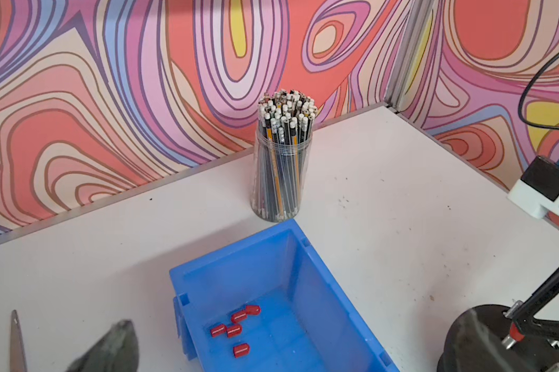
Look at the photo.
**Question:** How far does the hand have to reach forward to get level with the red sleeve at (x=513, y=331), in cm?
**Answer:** 16.7 cm along the approach axis.

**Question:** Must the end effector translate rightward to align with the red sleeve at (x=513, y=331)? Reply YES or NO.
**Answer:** YES

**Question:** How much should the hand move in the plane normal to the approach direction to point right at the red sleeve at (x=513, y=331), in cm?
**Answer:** You'd move 21.6 cm right and 22.4 cm down.

